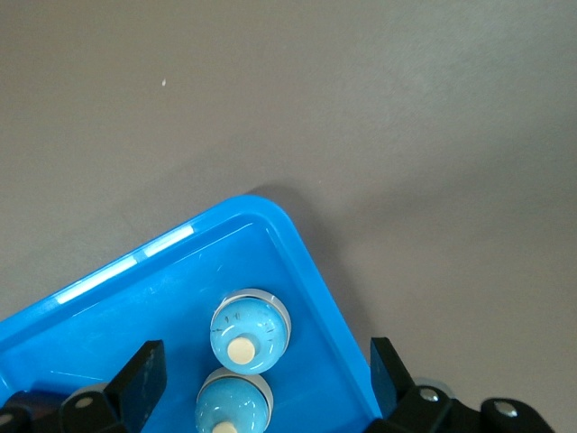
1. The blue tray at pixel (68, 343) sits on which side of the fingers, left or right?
left
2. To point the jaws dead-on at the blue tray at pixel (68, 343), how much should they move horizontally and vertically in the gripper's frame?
7.3 inches to the left / 2.7 inches down
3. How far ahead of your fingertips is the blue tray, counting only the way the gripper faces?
5.4 inches
